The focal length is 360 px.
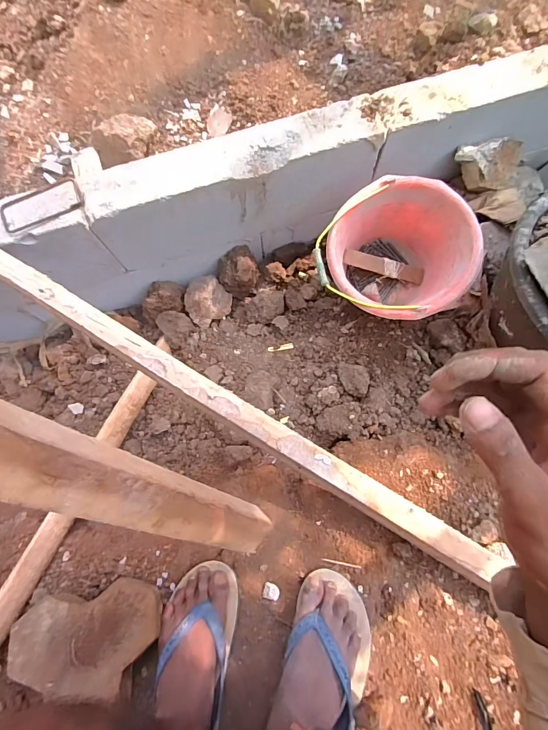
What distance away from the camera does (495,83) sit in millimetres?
753

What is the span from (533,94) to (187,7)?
3.813 ft

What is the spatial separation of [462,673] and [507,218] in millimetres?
927

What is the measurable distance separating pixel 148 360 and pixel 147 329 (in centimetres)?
45.0

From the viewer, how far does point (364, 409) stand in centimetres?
74.7

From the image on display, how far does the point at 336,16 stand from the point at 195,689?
1.97 m

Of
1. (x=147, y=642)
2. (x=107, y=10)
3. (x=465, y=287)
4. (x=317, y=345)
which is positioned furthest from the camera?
(x=107, y=10)

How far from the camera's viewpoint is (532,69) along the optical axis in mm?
768

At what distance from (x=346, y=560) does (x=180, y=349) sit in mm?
613

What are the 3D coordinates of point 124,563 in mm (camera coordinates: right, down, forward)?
(-247, 328, 594)

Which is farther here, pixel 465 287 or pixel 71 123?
pixel 71 123

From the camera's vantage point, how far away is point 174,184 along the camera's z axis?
693 millimetres

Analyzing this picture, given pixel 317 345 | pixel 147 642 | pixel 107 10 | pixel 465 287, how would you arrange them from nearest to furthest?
pixel 147 642
pixel 465 287
pixel 317 345
pixel 107 10

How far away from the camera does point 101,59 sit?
1209 mm

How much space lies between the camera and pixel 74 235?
0.71 meters

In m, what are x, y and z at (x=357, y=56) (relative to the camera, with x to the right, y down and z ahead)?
(0.304, -1.125, 1.307)

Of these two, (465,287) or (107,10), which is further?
(107,10)

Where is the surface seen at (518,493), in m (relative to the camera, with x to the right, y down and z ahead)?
(0.118, 0.062, 0.173)

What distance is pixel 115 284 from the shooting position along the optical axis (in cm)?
88.1

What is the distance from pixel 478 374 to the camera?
198 millimetres

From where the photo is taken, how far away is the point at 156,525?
0.37 meters

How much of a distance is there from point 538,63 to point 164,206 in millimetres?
857

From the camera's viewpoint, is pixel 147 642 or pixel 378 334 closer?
pixel 147 642
